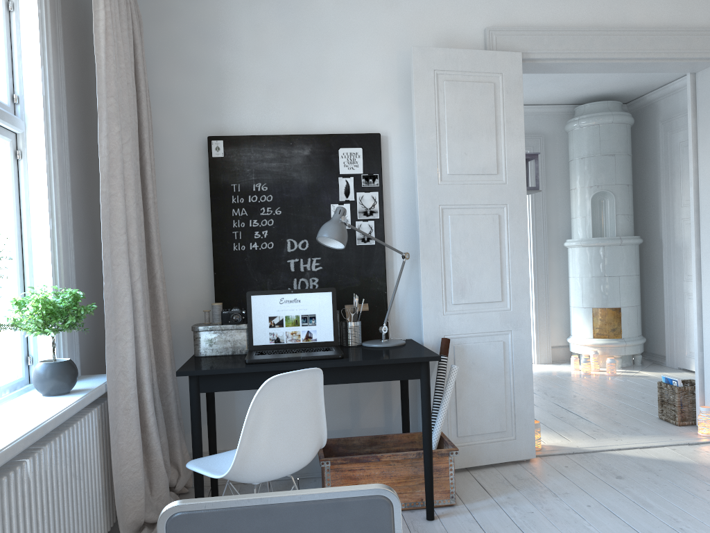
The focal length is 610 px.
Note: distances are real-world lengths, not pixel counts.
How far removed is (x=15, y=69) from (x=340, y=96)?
5.41 ft

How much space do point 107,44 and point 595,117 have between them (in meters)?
5.11

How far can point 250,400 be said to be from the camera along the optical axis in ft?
11.3

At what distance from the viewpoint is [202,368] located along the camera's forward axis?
2673 mm

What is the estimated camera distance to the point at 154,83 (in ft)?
11.0

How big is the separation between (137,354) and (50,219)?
2.17 feet

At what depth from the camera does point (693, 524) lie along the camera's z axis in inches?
105

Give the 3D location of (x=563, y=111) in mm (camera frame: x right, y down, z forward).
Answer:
(2273, -1813, 6706)

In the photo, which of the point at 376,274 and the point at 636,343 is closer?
the point at 376,274

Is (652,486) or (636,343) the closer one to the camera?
(652,486)

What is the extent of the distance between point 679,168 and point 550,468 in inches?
154

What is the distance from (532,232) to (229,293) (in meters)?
4.29

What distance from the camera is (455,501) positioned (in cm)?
302

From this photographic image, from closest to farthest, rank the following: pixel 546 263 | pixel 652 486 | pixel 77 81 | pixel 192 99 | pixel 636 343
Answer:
1. pixel 77 81
2. pixel 652 486
3. pixel 192 99
4. pixel 636 343
5. pixel 546 263

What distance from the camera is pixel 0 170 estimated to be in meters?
2.31

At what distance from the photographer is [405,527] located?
9.04 ft

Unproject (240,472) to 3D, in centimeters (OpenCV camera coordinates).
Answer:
(-40, 68, 214)

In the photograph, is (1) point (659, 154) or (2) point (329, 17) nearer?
(2) point (329, 17)

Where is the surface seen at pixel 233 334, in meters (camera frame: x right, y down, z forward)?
(-0.60, 0.28, 3.05)

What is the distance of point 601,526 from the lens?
2680 mm

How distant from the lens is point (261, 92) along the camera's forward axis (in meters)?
3.41

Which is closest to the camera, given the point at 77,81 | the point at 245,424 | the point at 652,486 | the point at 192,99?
the point at 245,424

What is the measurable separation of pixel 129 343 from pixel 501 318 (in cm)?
200
